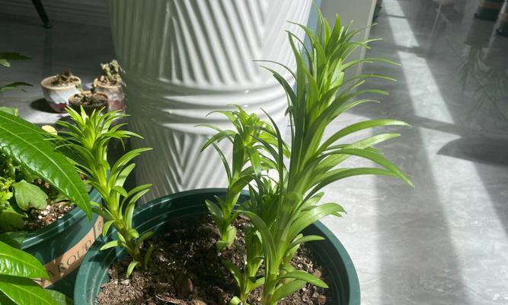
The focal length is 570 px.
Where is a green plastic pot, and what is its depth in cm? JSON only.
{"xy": [64, 246], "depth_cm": 51.8}
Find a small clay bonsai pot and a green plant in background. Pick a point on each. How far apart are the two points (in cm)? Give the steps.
Small clay bonsai pot: at (59, 93), depth ≈ 93.4 cm
Green plant in background: at (107, 176), depth ≈ 48.8 cm
Gap in the image plane ≈ 22.6 cm
Depth gap = 93.4 - 48.8 = 44.6 cm
Straight-line distance = √(gap in the image plane² + depth gap²) = √(22.6² + 44.6²) = 50.0 cm
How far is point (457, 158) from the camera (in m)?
0.959
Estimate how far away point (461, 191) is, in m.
0.869
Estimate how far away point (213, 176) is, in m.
0.599
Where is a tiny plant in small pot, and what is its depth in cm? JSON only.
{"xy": [110, 85], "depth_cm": 95.5}
